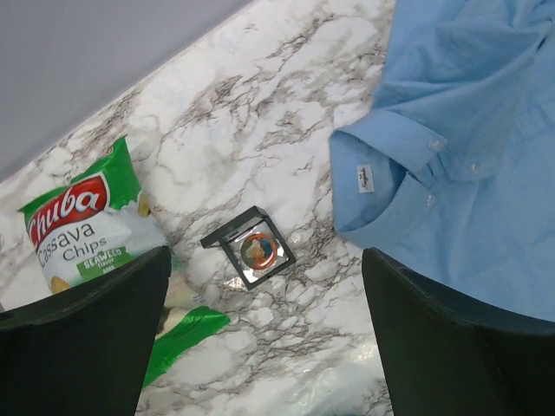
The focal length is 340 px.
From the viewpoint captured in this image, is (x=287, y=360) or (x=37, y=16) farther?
(x=287, y=360)

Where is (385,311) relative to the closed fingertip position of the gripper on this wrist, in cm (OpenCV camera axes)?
(4.3, 1.6, -3.1)

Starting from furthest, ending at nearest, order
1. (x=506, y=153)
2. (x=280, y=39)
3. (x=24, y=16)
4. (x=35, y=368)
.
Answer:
(x=280, y=39)
(x=506, y=153)
(x=24, y=16)
(x=35, y=368)

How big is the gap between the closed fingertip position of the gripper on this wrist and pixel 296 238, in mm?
272

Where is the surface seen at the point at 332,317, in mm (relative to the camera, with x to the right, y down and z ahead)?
(64, 127, 409)

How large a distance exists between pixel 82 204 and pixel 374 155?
325 mm

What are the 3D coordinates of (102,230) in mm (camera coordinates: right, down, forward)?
(-186, 19, 355)

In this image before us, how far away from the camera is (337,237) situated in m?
0.415

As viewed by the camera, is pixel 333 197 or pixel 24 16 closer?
pixel 24 16

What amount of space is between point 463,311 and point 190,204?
0.390 m

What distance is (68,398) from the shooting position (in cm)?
7.9

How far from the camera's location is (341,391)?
1.320 ft

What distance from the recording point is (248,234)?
42.6 cm

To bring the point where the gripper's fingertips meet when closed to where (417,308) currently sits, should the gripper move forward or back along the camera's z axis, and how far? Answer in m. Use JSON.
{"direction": "back", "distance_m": 0.058}

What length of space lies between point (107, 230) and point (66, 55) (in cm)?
19.6

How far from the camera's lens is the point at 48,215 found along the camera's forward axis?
1.176 feet

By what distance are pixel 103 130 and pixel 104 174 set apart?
0.395 feet

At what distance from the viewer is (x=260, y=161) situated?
430 mm

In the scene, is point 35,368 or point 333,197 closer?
point 35,368

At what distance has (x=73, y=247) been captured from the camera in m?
0.344

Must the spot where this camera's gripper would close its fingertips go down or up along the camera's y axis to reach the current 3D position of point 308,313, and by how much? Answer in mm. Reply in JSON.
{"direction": "down", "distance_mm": 104}

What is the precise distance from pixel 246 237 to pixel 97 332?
336mm

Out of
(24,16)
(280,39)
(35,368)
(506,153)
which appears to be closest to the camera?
(35,368)

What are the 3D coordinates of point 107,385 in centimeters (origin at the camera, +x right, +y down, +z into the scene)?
(-4.9, 4.9, 9.6)

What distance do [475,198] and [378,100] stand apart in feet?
0.522

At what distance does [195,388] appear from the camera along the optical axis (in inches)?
16.49

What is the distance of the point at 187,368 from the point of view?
422 millimetres
